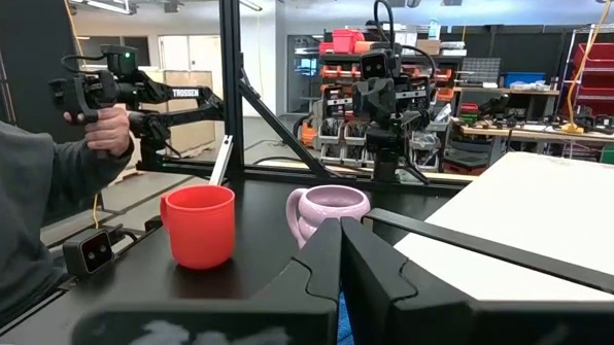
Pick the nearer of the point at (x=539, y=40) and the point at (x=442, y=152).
the point at (x=442, y=152)
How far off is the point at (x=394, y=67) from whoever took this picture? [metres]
0.60 meters
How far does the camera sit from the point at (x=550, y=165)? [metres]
0.43 meters
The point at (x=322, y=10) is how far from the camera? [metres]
4.55 meters
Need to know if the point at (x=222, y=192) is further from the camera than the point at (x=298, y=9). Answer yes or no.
no
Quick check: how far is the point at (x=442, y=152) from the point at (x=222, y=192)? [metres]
2.02 meters
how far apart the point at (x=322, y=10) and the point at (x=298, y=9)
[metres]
0.35 meters
